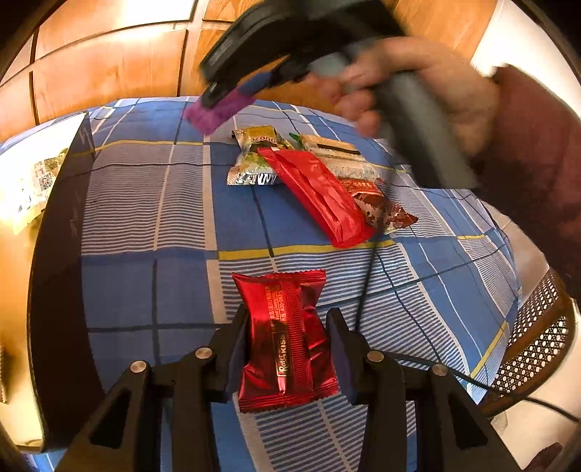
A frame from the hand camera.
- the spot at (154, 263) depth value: 4.7 inches
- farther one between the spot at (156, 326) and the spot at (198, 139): the spot at (198, 139)
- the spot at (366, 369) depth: 2.7 inches
